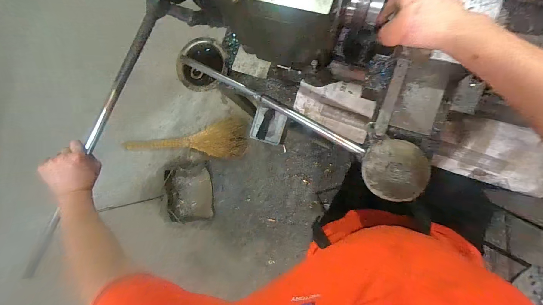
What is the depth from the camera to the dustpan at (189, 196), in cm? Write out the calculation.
Edge pixels: (189, 164), (189, 222)
True span across the line of sight ≈ 32.6 cm
Span in the image = 222 − 164 = 58 px
Focal length ≈ 240 px
Depth = focal length × true span ÷ span in the image = 240 × 32.6 ÷ 58 = 134.9 cm
